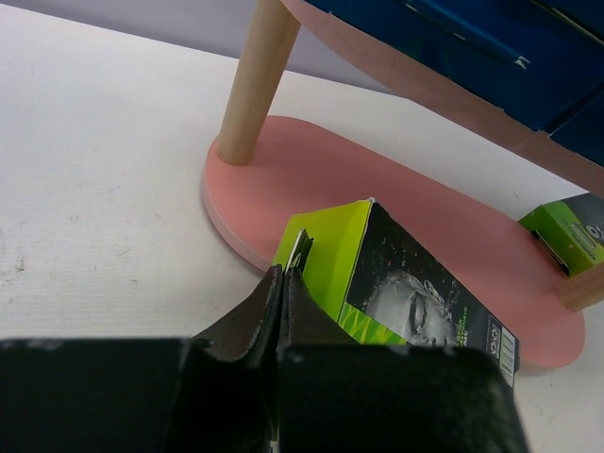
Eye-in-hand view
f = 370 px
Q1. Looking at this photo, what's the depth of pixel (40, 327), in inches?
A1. Around 8 inches.

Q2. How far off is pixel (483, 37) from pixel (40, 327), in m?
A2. Around 0.26 meters.

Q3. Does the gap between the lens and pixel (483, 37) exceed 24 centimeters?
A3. No.

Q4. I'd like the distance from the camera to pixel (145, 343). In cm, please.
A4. Around 3 centimeters.

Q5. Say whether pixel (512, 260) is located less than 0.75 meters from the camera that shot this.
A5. Yes.

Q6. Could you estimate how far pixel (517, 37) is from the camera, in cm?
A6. Around 12 centimeters.

